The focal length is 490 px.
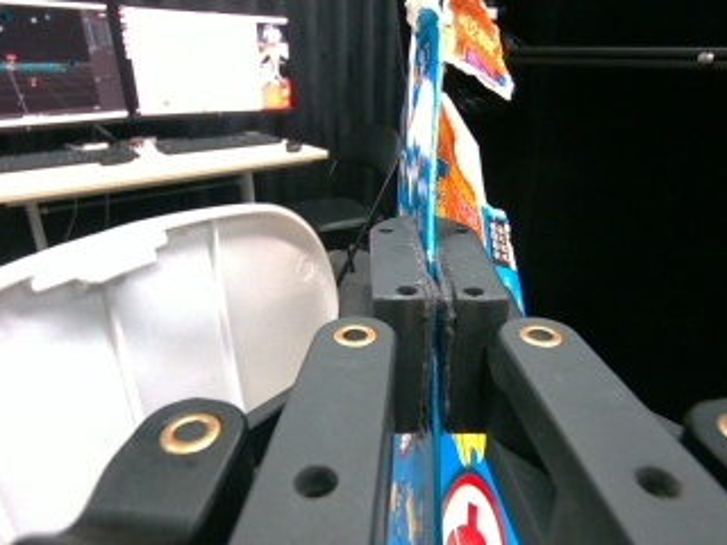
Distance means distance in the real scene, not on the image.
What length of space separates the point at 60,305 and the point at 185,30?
77.30 inches

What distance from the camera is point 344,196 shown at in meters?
2.448

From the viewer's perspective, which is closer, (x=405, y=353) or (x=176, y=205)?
(x=405, y=353)

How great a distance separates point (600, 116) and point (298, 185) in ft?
5.089

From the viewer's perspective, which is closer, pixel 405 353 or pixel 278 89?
pixel 405 353

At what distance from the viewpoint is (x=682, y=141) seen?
988 mm

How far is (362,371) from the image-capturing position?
70 millimetres

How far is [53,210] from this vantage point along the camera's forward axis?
1.782 metres

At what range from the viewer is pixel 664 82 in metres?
0.985

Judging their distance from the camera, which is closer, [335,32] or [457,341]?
[457,341]

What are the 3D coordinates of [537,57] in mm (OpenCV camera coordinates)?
(427, -527, 1188)

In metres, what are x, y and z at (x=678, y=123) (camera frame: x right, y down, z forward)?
(0.652, -0.309, 0.986)

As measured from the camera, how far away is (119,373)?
118 mm

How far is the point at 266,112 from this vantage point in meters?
2.082

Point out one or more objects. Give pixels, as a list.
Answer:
- thin bag [457, 171]

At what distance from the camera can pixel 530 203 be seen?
1359 mm

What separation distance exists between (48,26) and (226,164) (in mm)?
667

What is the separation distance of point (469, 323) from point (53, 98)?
1.901m
